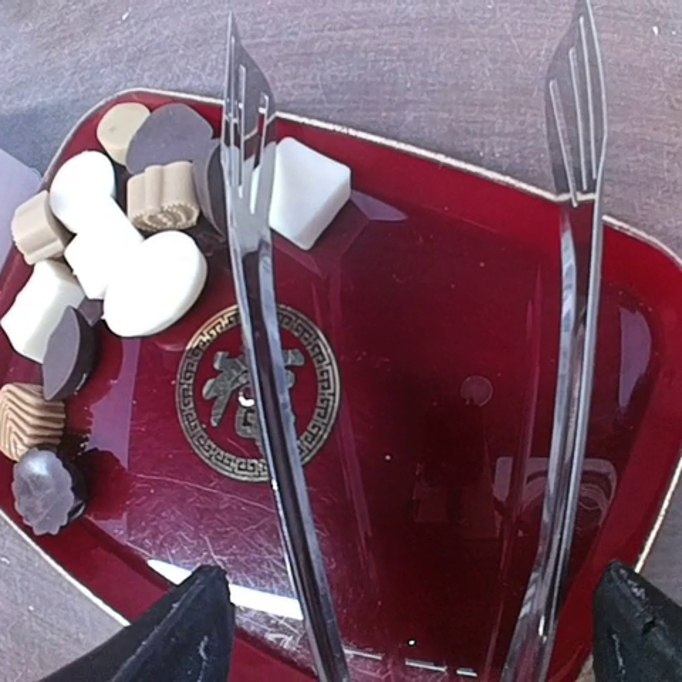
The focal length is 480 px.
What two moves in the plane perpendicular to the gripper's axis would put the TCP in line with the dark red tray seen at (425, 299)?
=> Right 0.5 cm, up 4.1 cm.
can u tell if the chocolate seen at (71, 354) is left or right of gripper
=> Left.
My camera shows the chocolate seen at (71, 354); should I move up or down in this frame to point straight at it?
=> Up.
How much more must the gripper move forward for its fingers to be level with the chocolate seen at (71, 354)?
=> 6.1 cm.
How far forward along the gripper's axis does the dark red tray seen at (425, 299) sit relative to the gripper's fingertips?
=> 7.2 cm.
